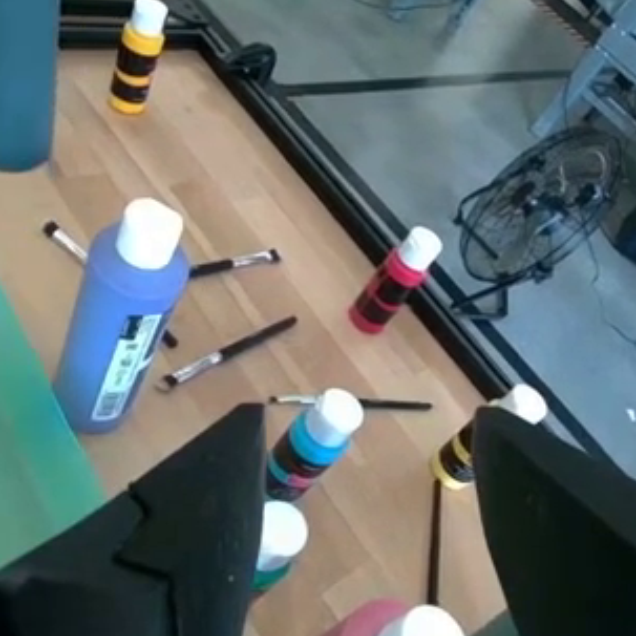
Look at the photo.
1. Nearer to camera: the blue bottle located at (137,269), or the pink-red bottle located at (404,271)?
Going with the blue bottle.
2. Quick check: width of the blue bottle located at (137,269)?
Close to 4.4 centimeters.
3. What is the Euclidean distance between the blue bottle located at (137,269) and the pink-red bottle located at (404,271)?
About 25.5 centimeters apart.
